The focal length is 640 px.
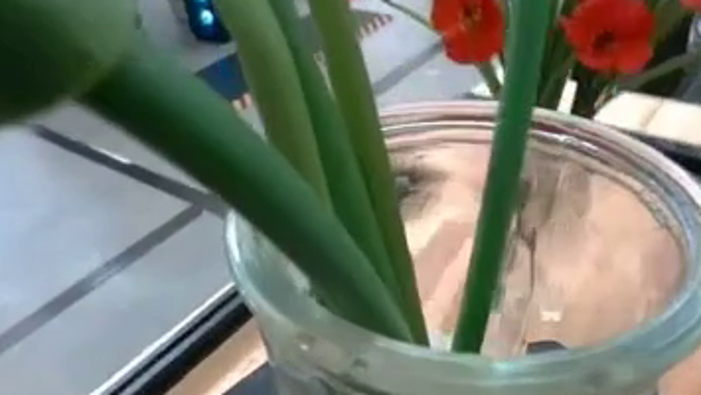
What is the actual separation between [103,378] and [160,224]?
0.646 m

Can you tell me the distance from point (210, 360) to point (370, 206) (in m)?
0.403

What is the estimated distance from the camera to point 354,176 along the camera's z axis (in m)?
0.068

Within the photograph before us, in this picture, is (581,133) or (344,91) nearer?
(344,91)

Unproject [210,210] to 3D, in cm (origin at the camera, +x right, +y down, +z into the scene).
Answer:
(-45.9, 4.6, 213.9)

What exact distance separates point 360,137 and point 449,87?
2.761 m

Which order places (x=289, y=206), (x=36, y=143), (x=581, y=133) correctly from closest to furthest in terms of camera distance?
1. (x=289, y=206)
2. (x=581, y=133)
3. (x=36, y=143)

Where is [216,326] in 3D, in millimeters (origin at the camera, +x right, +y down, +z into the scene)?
(-95, 92, 454)

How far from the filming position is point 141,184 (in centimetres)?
232.3

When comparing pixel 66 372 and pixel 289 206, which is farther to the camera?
pixel 66 372

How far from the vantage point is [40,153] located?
2.618 meters

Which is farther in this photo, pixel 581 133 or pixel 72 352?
pixel 72 352

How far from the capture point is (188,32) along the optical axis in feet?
11.328

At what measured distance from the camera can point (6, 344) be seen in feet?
5.616

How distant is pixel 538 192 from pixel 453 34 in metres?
0.176

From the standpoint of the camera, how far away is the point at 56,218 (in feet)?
7.263

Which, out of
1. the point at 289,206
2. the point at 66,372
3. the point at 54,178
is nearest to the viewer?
the point at 289,206

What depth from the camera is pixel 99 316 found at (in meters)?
1.752

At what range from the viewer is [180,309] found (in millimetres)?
1740

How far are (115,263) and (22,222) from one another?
0.490m

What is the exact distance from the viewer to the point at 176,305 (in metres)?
1.758

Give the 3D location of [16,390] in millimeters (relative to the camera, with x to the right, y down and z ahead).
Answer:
(-820, 474, 1565)

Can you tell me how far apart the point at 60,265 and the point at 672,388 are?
1943 millimetres
